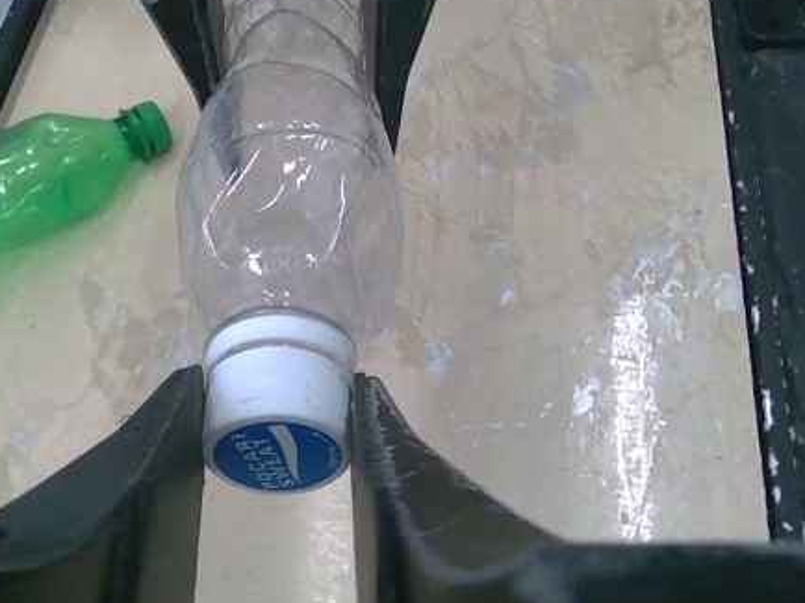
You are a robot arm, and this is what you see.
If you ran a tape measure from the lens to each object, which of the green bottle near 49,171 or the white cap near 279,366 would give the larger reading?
The green bottle.
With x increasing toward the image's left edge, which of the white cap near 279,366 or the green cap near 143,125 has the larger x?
The green cap.
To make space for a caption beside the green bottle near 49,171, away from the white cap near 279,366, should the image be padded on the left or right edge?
Left.
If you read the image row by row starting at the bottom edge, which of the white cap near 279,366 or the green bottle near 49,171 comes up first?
The white cap.
